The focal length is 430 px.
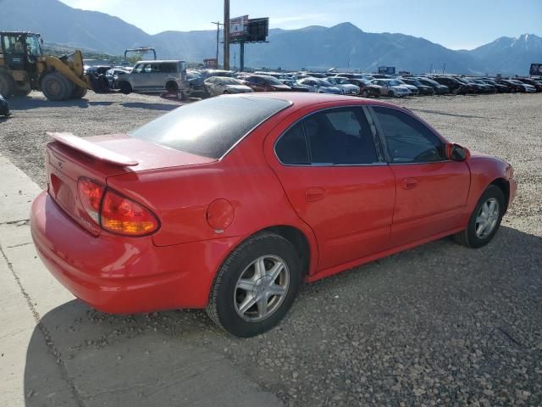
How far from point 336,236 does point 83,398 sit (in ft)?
5.89

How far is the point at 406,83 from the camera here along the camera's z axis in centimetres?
3791

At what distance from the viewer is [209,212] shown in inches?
92.6

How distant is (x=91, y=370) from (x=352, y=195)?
6.38 ft

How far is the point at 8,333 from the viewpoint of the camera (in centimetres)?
265

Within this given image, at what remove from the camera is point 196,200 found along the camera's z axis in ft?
7.57

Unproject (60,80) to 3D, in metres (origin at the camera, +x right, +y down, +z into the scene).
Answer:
(-9.55, -5.59, 19.34)

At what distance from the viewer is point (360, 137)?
3219 millimetres

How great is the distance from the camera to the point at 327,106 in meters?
3.06

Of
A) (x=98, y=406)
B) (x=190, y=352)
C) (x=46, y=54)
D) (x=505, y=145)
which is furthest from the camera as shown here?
(x=46, y=54)

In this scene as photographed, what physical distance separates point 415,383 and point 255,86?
24072mm

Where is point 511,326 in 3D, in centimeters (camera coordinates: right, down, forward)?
(165, 85, 293)

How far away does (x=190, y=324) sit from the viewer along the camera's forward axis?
282cm

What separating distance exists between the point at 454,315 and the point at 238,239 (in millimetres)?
1714

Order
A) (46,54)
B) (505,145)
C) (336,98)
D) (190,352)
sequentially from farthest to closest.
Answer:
1. (46,54)
2. (505,145)
3. (336,98)
4. (190,352)

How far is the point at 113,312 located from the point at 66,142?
3.49ft

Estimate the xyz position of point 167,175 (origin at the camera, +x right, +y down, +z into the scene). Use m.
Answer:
(-0.56, -0.15, 2.31)

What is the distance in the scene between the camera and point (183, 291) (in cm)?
239

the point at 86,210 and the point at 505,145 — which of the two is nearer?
the point at 86,210

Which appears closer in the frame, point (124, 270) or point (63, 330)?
point (124, 270)

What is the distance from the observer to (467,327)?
290cm

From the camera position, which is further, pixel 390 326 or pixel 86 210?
pixel 390 326

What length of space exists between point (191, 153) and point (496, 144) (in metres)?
10.8
